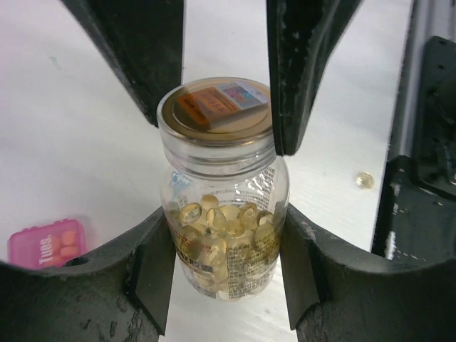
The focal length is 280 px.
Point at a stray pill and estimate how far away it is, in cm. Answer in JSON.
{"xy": [365, 181], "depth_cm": 24.1}
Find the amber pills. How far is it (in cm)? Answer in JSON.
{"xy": [220, 224], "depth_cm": 9.2}
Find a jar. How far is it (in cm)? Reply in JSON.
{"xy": [223, 193], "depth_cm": 8.6}
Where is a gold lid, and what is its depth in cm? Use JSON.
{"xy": [216, 107], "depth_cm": 8.4}
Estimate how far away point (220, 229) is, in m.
0.093
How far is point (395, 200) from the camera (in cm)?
23.7
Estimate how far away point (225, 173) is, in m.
0.079
